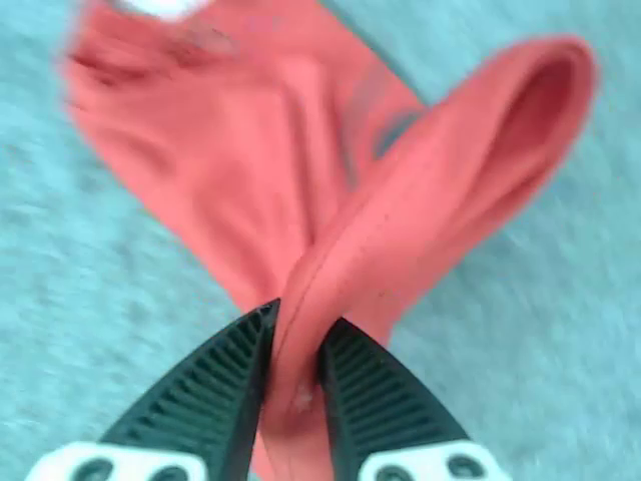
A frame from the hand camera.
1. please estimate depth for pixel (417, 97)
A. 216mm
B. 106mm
A. 216mm
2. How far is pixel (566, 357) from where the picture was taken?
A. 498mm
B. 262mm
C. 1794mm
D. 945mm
B. 262mm
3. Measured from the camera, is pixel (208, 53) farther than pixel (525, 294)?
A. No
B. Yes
A. No
